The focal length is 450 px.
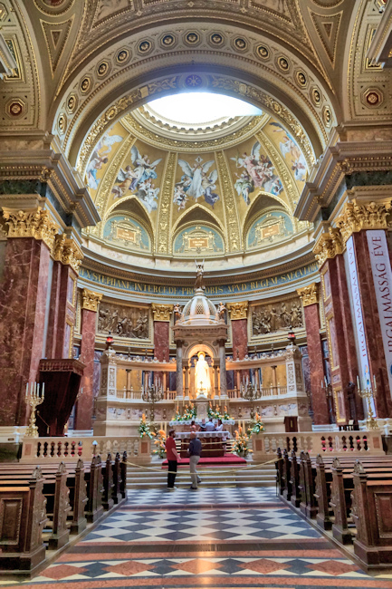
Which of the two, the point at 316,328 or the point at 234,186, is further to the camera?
the point at 234,186

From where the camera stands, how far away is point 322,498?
6.70 metres

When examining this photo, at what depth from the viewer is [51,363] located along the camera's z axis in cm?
1366

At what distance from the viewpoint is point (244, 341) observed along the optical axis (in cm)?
2664

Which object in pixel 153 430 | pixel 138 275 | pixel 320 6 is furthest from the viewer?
pixel 138 275

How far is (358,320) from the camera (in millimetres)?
13859

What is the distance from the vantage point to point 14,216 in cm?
1427

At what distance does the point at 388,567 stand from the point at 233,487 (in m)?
7.58

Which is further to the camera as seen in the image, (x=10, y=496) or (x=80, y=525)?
(x=80, y=525)

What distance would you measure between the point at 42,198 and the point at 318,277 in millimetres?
14732

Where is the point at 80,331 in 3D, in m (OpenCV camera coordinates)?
(-5.99, 1.89, 23.31)

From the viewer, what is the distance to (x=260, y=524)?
713 centimetres

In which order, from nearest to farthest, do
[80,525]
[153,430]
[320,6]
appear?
1. [80,525]
2. [320,6]
3. [153,430]

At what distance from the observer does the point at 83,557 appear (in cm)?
542

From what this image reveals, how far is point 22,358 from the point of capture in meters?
13.1

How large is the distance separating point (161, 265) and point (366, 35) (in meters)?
17.4

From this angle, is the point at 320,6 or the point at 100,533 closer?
the point at 100,533

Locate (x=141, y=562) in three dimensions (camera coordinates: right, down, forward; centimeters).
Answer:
(-63, 308, 519)

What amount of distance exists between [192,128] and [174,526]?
25.7m

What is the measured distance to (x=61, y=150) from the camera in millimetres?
15633

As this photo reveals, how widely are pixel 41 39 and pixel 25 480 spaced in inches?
578

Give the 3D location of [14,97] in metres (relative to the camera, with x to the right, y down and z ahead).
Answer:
(-6.20, -6.74, 15.45)

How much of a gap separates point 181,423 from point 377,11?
15921 millimetres
